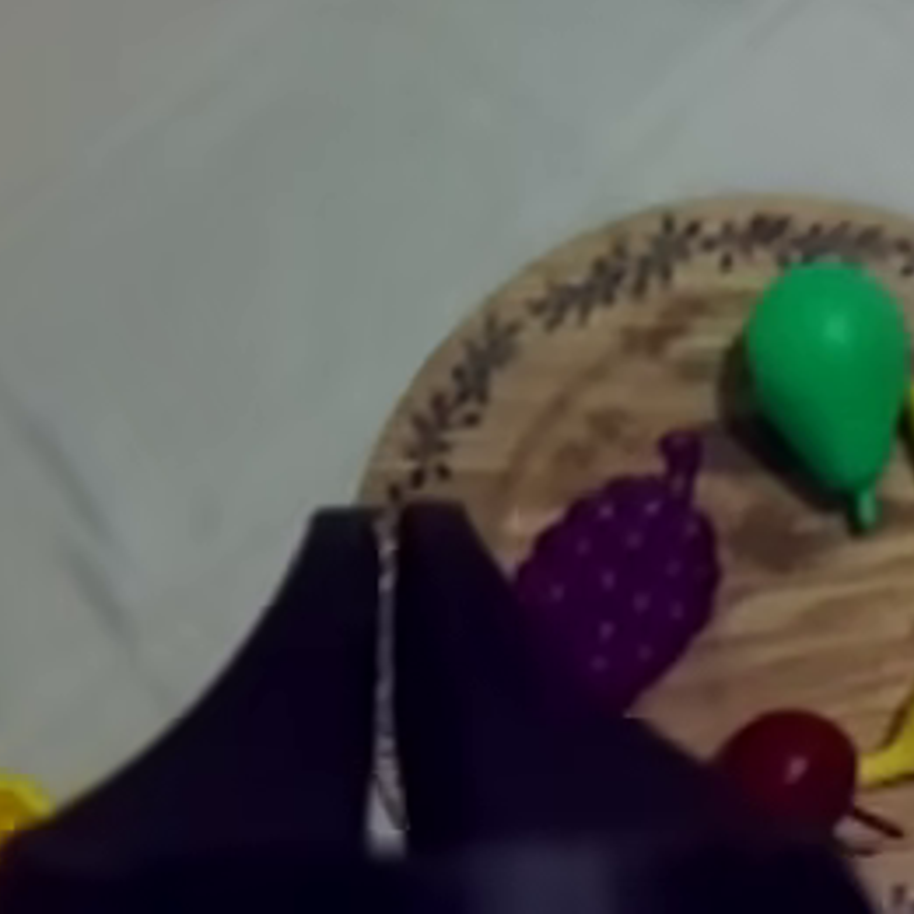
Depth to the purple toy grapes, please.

17.9 in

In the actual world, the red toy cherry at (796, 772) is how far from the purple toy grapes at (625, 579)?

3.6 in

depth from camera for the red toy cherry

16.3 in

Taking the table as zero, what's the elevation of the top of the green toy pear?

2.5 in

